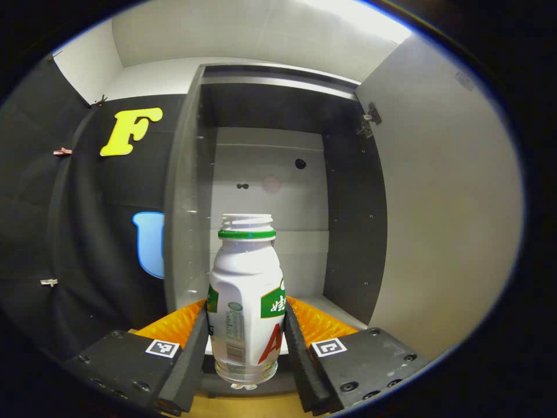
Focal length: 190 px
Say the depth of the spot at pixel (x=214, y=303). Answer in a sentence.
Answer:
The z-distance from the camera to the spot at pixel (x=214, y=303) is 3.9 inches.
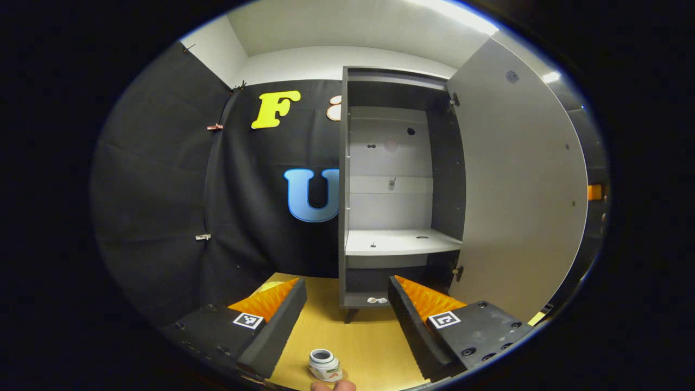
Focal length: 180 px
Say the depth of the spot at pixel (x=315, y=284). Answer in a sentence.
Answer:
The z-distance from the camera to the spot at pixel (x=315, y=284) is 27.9 inches.
